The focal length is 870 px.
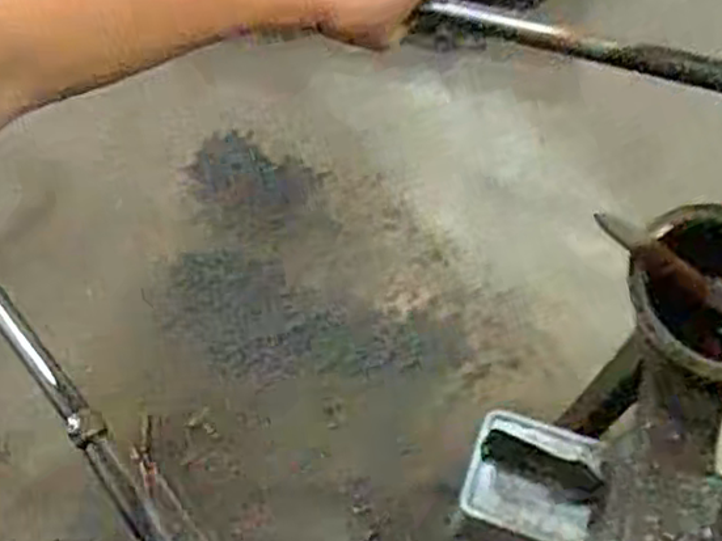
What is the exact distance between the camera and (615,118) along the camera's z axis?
143.5cm

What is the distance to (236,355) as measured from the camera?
1.421 meters

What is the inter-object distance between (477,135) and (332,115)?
25.8cm

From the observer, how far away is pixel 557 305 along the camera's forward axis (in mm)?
1465

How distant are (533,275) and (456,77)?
36.0cm

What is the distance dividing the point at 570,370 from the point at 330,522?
455mm

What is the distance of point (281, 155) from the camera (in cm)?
157.8

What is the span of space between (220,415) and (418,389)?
0.336 meters

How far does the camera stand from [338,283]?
5.210 feet

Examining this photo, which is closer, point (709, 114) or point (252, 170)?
point (709, 114)

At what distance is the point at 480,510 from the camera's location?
0.669 meters

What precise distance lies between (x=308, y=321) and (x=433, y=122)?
418 mm

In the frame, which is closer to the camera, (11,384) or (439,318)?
(11,384)

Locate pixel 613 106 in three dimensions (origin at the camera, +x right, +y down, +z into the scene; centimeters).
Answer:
(40.1, -26.1, 143.0)

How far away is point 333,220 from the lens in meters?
1.593

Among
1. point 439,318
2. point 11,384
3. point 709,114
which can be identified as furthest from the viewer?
point 439,318

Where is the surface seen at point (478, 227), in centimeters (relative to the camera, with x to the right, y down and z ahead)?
(20.7, -7.6, 156.2)

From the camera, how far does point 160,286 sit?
57.71 inches

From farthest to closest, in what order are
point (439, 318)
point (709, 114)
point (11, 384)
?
point (439, 318)
point (709, 114)
point (11, 384)

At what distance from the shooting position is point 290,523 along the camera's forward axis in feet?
4.340

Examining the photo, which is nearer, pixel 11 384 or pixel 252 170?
pixel 11 384

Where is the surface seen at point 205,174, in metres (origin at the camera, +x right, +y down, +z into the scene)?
(-0.279, -0.171, 1.540)
